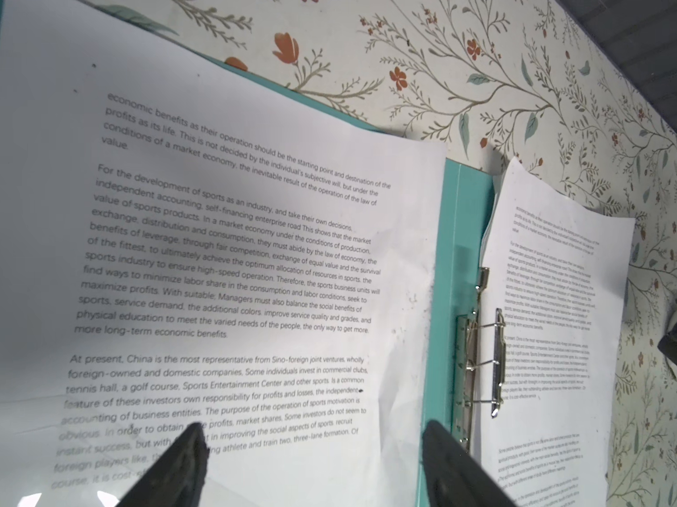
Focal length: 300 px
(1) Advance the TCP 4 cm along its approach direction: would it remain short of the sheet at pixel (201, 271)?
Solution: yes
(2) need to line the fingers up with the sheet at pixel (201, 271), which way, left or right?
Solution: left
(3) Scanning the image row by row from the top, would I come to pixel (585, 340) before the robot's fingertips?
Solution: yes
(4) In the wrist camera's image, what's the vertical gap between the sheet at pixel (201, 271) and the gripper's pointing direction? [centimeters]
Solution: 2 cm up
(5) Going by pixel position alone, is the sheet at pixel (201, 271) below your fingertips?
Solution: no
